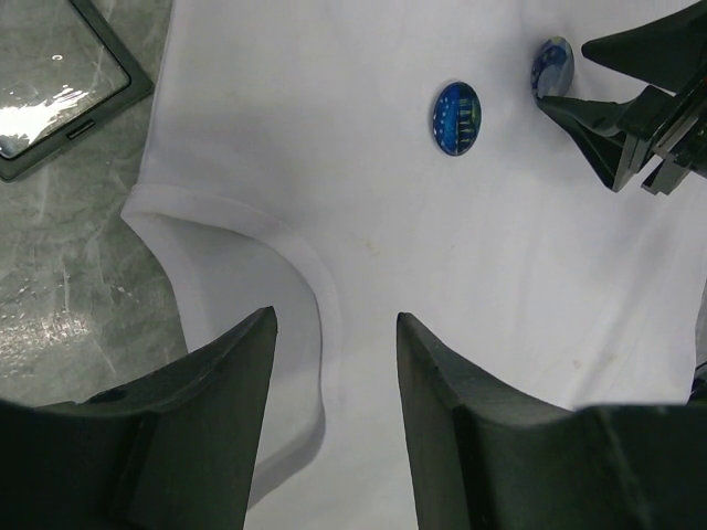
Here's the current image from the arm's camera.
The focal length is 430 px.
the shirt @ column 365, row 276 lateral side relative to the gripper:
right
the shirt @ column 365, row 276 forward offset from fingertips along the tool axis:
3 inches
